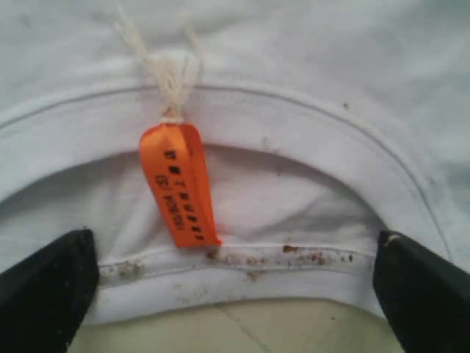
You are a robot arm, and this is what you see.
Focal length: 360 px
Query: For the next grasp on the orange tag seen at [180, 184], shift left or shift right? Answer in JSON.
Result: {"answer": "left"}
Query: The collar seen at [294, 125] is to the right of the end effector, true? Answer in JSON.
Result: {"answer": true}
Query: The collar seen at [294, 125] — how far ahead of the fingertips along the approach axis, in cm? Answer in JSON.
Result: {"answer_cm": 1.3}
